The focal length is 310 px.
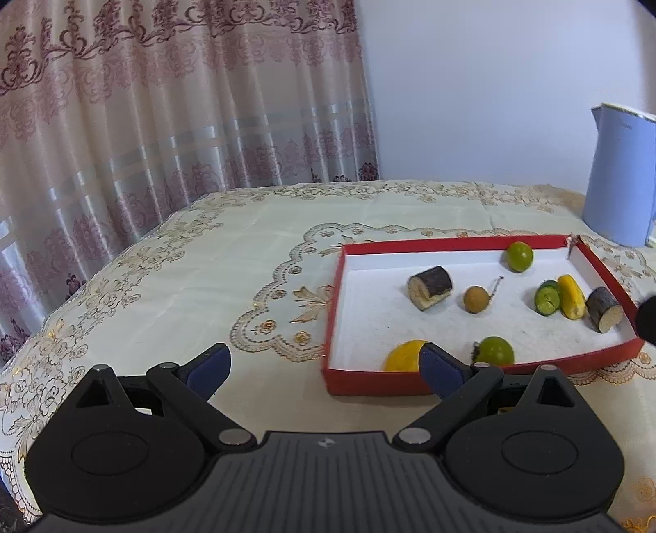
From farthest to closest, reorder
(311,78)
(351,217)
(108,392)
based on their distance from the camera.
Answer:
(311,78), (351,217), (108,392)

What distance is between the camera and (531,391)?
0.228 feet

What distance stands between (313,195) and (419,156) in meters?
0.82

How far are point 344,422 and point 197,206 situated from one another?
662 mm

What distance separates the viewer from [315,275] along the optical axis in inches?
15.19

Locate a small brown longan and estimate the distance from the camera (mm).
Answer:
(476, 299), 271 mm

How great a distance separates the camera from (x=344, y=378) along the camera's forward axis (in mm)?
214

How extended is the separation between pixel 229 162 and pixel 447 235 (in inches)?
30.02

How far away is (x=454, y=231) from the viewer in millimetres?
427

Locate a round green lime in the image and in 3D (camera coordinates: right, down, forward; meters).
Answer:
(495, 351), at (0.129, 0.060, 0.203)

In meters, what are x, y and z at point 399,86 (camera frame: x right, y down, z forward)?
(0.316, -0.793, 1.107)

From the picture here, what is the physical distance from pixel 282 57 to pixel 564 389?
115.6cm

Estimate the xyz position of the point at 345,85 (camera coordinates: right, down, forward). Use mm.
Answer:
(84, -819, 1161)

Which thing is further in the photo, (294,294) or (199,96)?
(199,96)

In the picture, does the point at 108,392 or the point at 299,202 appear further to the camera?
the point at 299,202

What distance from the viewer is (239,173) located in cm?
100.6

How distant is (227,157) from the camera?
2.968 ft

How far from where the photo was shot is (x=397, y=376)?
205 millimetres

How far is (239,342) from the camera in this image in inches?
11.78
